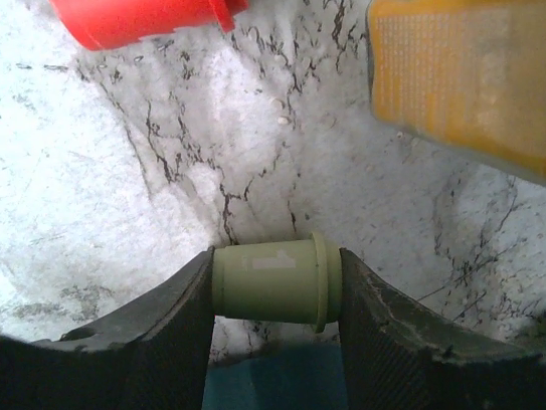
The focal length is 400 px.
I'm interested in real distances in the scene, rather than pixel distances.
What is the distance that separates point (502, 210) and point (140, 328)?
0.519 ft

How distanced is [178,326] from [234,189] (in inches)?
2.40

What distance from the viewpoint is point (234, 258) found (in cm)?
13.0

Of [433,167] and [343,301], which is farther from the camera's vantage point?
[433,167]

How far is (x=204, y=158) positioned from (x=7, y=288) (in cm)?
8.2

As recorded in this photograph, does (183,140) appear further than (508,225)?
No

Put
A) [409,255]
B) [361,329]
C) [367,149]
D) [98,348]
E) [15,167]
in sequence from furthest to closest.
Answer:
[409,255] > [367,149] > [15,167] > [361,329] > [98,348]

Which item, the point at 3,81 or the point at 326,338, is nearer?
the point at 3,81

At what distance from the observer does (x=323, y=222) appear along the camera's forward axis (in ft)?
0.502

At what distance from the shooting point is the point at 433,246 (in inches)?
6.69

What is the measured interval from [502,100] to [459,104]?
0.043 ft

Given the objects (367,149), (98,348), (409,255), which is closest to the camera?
(98,348)

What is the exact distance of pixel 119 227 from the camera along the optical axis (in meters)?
0.136

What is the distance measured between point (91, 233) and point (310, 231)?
0.257 ft

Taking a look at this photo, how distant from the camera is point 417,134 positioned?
0.368 feet

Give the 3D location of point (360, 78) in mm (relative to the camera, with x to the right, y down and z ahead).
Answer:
(30, -43, 133)

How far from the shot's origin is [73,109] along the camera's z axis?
0.119 meters

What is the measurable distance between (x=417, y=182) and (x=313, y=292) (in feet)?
0.217

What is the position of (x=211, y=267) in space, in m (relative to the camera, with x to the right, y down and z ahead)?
(-0.020, 0.020, 0.129)

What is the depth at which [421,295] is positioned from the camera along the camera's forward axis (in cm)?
18.1

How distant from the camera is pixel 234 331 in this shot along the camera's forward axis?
0.164m

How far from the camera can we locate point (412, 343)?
0.215 feet

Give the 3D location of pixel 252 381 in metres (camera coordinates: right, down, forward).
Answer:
(-0.009, 0.076, 0.167)
